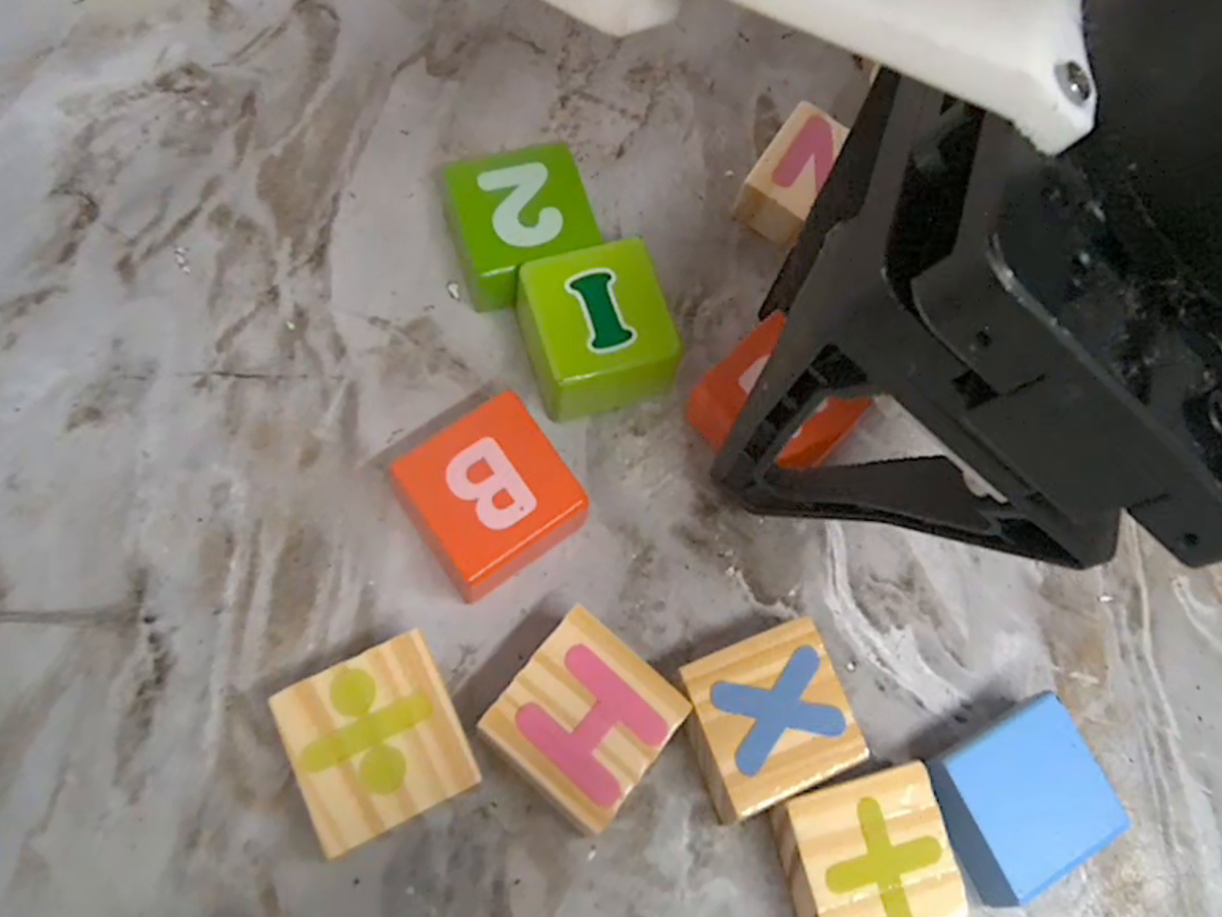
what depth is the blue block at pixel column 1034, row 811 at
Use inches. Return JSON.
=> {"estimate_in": 8.4}
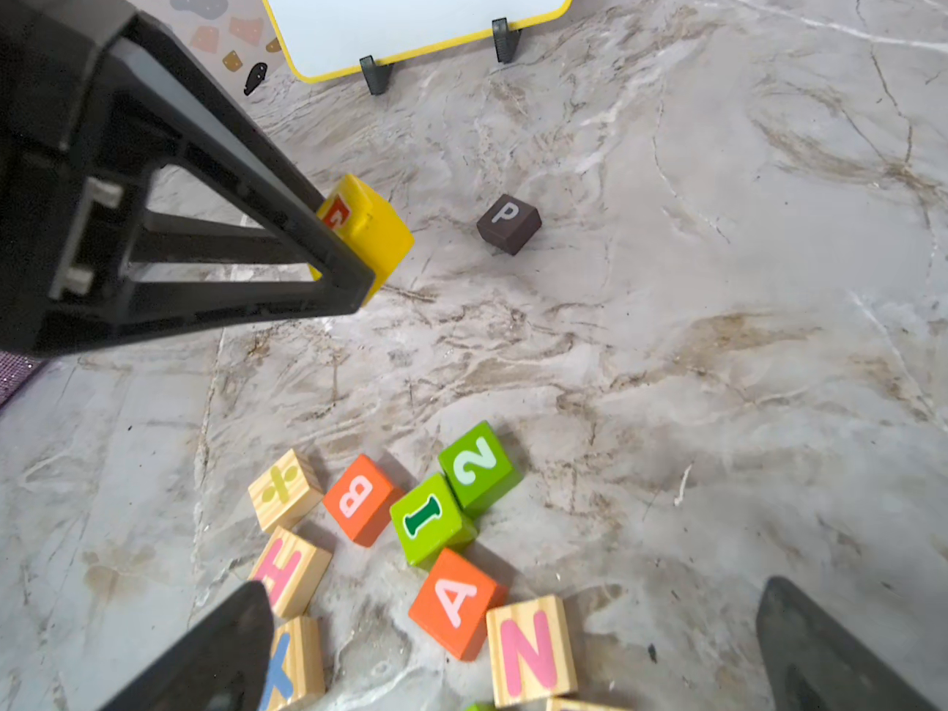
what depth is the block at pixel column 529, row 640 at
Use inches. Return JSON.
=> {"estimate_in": 7.4}
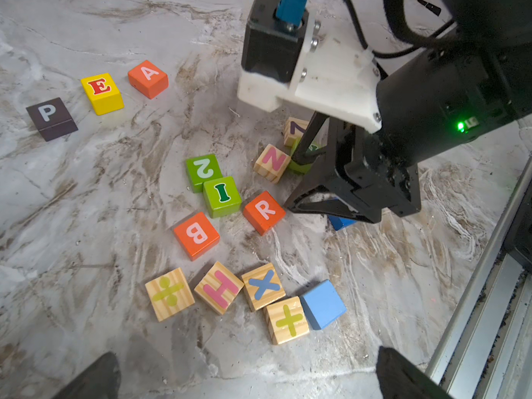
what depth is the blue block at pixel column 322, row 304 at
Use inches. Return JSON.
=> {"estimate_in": 8.7}
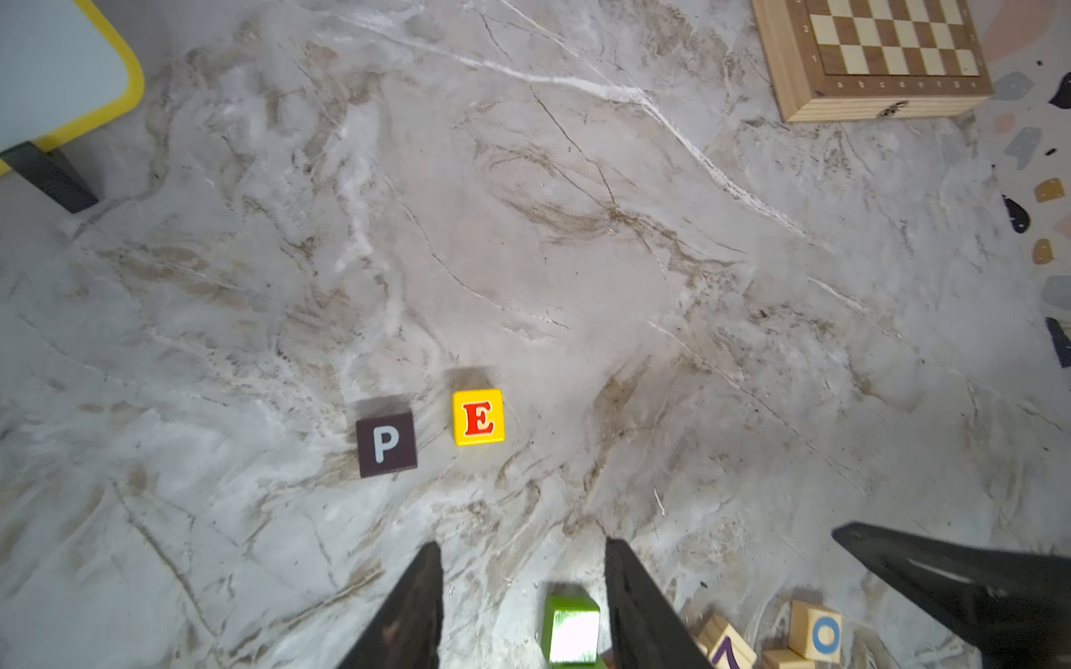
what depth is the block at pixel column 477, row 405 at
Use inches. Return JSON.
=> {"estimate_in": 8.6}
